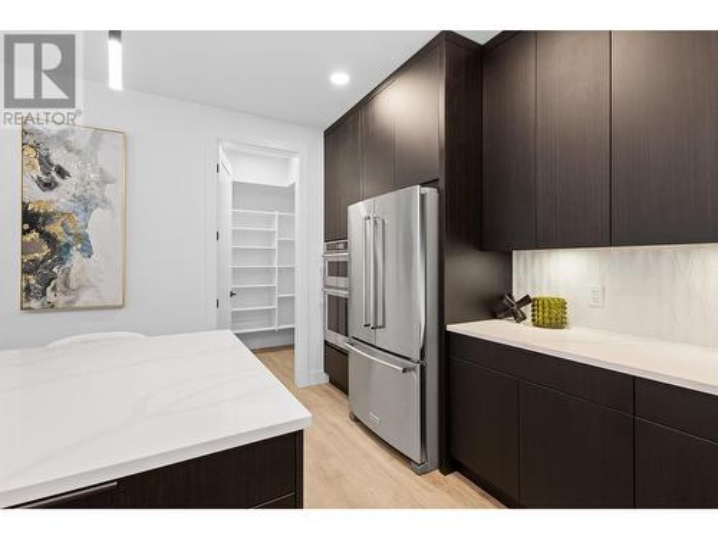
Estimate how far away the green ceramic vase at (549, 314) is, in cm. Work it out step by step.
Edge pixels: (530, 312), (568, 312)
Physical span ≈ 20.9 cm
Span in pixels = 568 - 530 = 38 px
Focal length ≈ 340 px
Depth = focal length · physical span / span in pixels = 340 · 20.9 / 38 = 187.0 cm
